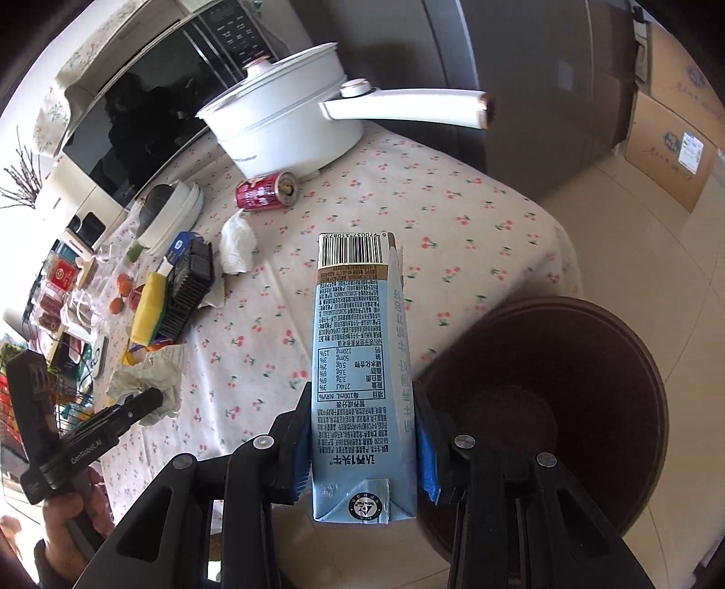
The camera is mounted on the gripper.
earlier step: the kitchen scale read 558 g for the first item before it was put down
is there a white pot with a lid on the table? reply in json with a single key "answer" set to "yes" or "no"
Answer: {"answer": "yes"}
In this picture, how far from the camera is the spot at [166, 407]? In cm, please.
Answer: about 18.7cm
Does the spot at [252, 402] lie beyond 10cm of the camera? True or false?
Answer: true
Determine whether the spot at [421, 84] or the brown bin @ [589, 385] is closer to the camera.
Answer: the brown bin @ [589, 385]
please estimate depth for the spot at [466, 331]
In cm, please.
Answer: about 21.0cm
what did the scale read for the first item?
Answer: 558 g
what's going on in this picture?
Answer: a black gripper is holding a light blue carton above a round dark bin, next to a cluttered table with a flowery cloth.
